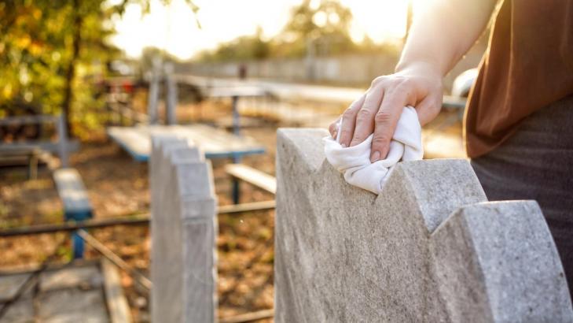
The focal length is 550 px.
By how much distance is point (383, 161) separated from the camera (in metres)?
0.94

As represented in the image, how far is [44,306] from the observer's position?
3947 millimetres

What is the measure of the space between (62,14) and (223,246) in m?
2.64

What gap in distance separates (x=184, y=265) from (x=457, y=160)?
175cm

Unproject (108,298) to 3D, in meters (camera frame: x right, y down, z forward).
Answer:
(-1.30, 1.00, 4.02)

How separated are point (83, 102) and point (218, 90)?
3.63 meters

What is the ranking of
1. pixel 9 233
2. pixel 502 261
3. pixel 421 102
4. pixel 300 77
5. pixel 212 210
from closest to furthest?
pixel 502 261
pixel 421 102
pixel 212 210
pixel 9 233
pixel 300 77

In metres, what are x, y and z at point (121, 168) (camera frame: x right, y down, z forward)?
(-2.67, 0.11, 8.90)

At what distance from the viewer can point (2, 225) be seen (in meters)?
5.79

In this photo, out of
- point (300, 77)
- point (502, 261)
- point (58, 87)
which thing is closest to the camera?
point (502, 261)

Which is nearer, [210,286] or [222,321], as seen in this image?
[210,286]

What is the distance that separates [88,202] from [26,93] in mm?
5079

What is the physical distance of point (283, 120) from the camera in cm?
1547

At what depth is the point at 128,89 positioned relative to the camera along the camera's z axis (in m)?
18.1

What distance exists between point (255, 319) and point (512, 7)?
269 cm

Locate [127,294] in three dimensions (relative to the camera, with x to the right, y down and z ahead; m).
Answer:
(-1.31, 1.09, 4.55)

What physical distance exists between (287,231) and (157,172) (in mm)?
1900

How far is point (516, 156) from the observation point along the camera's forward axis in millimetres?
1342

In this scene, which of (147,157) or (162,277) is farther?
(147,157)

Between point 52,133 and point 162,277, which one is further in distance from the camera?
point 52,133

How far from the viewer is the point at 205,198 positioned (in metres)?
2.39

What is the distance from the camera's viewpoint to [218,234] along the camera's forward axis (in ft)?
19.2

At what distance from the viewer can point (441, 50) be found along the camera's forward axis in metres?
1.29
